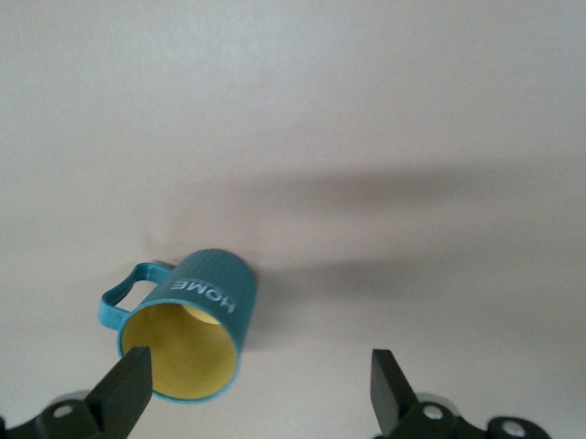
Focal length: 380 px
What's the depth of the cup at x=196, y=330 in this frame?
About 0.316 m

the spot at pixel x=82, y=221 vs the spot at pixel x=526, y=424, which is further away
The spot at pixel x=82, y=221

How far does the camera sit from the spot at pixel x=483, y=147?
About 0.284 m

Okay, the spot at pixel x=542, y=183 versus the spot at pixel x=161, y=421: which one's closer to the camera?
The spot at pixel x=542, y=183

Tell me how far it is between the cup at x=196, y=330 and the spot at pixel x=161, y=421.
About 0.138 m

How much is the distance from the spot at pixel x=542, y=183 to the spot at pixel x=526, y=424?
About 0.249 m

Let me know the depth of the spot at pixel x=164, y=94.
About 0.286 m

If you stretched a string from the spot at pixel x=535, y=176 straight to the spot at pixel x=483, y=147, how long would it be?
About 0.047 m

